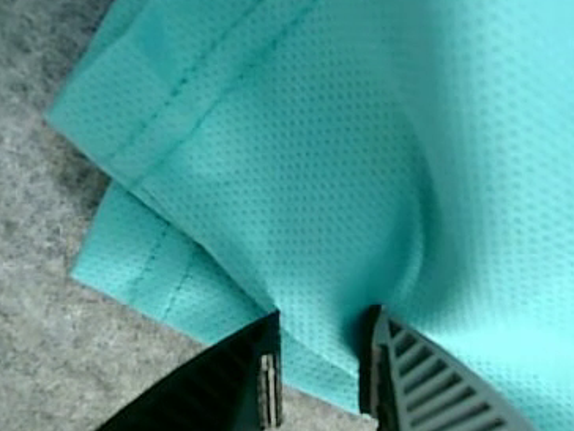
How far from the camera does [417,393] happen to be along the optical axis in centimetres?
10.3

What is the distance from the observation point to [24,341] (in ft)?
0.470

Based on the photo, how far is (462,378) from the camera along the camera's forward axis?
0.106 metres

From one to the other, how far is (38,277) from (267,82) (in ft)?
0.188

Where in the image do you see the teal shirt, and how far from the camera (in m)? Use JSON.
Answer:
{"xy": [522, 86], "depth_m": 0.112}

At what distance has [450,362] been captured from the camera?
0.110m

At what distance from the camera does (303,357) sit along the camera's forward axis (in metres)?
0.141

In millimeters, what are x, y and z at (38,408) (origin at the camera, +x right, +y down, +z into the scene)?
(-52, 40, 151)

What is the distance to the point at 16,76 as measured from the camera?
4.67 inches

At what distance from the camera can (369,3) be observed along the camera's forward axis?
0.112 m

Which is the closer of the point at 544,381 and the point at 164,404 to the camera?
the point at 164,404

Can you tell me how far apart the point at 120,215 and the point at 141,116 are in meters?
0.020

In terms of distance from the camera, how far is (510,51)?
10.9 centimetres

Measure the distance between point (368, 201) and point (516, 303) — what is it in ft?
0.105

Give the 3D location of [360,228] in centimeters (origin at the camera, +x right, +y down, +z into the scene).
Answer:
(1.3, 0.2, 12.9)

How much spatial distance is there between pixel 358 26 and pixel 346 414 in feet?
0.261
